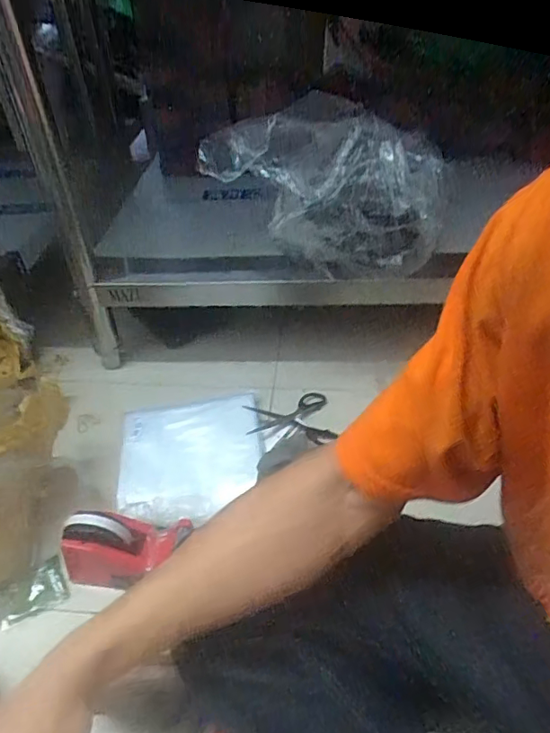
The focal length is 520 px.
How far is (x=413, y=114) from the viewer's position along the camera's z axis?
0.631 metres

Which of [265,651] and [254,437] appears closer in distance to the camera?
[265,651]

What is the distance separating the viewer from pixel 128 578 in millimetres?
615

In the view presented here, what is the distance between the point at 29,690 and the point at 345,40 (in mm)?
655

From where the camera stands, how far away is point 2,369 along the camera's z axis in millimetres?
878

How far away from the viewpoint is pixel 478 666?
426 millimetres

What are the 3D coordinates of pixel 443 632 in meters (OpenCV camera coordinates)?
(0.144, 0.228, 0.442)

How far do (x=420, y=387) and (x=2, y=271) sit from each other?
34.41 inches

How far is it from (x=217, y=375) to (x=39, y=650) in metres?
0.479

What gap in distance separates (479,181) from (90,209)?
0.554 m

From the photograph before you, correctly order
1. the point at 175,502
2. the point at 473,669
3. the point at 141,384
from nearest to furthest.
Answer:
the point at 473,669 → the point at 175,502 → the point at 141,384

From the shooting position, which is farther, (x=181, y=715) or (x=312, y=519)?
(x=181, y=715)

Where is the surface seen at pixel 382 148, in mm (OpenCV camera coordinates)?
(134, -272, 646)

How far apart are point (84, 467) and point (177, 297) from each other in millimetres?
292

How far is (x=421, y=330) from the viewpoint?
2.750 ft

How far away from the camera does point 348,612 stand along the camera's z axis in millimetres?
459

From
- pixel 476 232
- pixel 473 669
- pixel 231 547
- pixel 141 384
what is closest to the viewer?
pixel 231 547

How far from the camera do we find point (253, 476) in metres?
0.710

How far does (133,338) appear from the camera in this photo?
2.924 ft

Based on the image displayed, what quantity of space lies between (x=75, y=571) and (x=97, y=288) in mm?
412

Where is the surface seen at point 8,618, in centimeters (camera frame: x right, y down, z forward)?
(-30.8, 29.1, 59.8)

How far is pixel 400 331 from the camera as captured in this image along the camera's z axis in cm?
84.7

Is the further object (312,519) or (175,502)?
(175,502)
